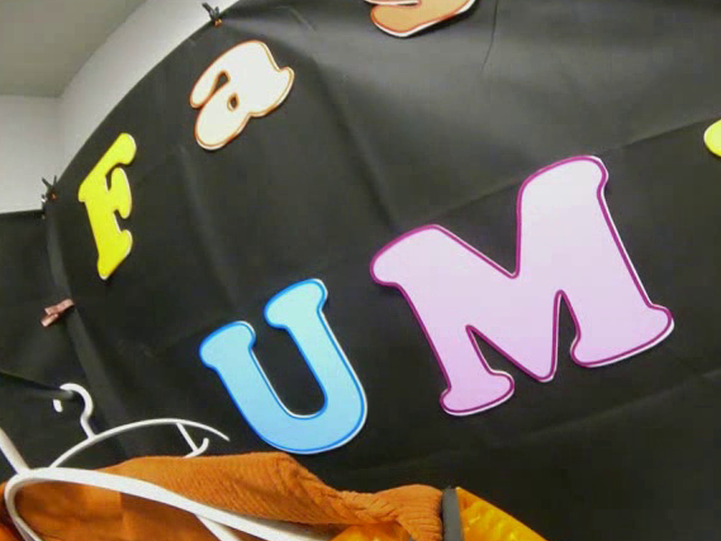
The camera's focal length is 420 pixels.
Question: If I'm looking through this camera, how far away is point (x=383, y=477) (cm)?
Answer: 58.9 cm, roughly.

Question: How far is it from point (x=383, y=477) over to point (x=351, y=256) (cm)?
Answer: Estimated: 40.8 cm.

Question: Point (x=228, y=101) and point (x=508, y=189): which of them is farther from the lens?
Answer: It would be point (x=228, y=101).

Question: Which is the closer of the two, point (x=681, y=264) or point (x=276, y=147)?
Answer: That's point (x=681, y=264).

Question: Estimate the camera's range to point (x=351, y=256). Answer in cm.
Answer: Around 60.0 cm.

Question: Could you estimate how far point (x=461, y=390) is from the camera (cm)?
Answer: Its depth is about 53.0 cm.

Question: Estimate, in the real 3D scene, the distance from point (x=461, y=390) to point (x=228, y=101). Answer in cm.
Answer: 71.1 cm or so.

